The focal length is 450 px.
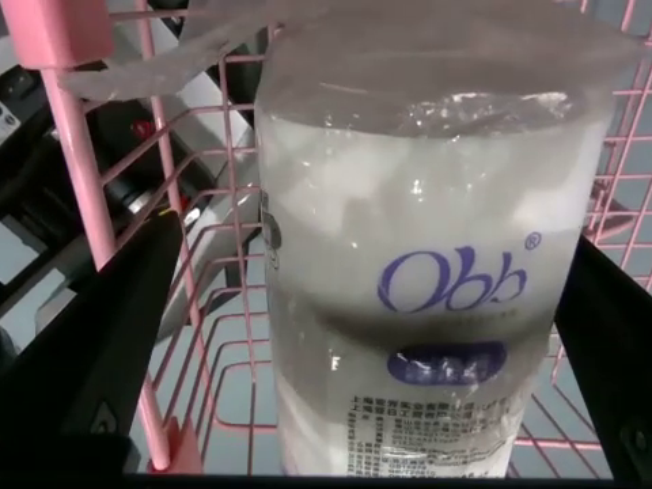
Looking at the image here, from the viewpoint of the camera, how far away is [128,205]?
0.64m

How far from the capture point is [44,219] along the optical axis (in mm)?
578

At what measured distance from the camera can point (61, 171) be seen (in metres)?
0.60

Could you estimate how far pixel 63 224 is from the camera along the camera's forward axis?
589 millimetres

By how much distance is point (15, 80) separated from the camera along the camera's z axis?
58.0 centimetres

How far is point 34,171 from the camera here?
59.2 centimetres

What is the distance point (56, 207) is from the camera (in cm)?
59.2
